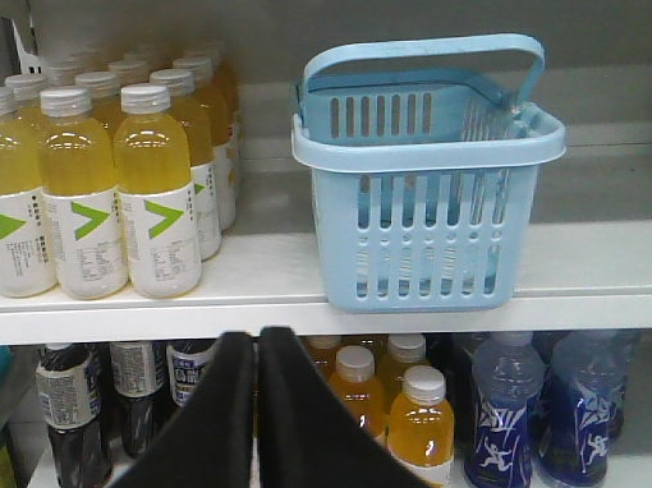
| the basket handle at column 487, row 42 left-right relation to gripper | right |
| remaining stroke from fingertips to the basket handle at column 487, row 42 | 13in |
